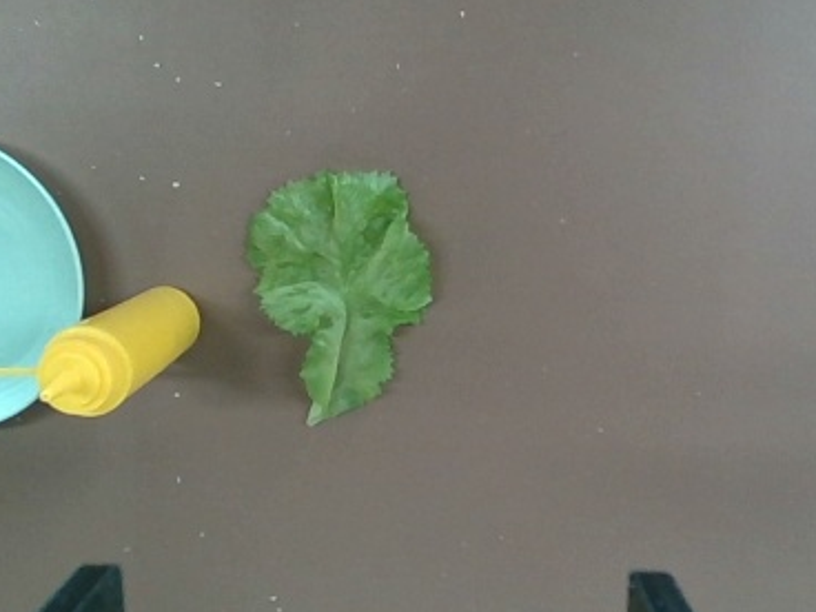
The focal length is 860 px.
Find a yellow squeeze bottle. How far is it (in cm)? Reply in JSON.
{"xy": [103, 358], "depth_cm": 42.7}
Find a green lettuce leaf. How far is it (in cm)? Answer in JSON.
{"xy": [338, 258], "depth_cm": 55.8}
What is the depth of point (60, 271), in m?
0.561
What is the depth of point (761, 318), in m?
0.570
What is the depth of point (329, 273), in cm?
56.0
